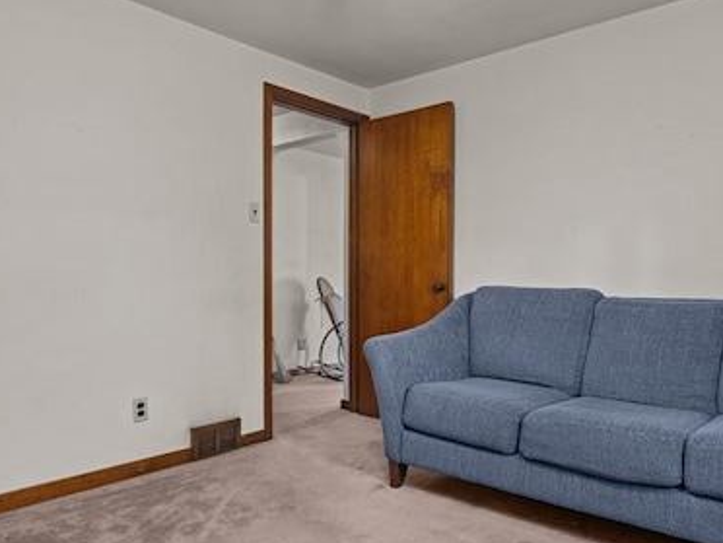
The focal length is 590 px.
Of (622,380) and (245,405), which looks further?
(245,405)

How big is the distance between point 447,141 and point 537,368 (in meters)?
1.59

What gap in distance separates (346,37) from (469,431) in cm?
225

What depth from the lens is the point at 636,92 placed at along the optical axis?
9.52ft

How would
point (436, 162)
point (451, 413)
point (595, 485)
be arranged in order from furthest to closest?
point (436, 162), point (451, 413), point (595, 485)

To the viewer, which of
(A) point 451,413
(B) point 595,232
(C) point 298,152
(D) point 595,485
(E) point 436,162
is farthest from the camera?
(C) point 298,152

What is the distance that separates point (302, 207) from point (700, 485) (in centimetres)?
491

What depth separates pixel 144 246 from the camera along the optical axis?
3.06 meters

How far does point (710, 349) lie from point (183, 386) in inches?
101

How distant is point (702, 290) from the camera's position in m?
2.66

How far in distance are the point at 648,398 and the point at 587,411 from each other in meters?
0.43

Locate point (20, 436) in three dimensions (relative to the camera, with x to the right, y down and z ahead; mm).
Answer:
(-1440, 707, 2634)

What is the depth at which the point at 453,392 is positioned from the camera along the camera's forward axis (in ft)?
8.34

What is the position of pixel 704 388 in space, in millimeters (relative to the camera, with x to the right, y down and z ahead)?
(1397, 474, 2260)

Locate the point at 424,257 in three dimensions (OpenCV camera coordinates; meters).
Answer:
(0.42, -0.09, 3.79)

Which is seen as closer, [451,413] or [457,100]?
[451,413]

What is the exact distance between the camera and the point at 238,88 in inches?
137

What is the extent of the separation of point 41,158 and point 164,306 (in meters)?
0.88

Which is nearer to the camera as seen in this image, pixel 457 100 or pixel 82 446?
pixel 82 446

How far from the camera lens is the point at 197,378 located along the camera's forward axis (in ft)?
10.7

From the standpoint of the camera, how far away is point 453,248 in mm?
3716

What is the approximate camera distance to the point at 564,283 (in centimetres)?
317

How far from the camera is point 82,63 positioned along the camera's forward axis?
286 cm
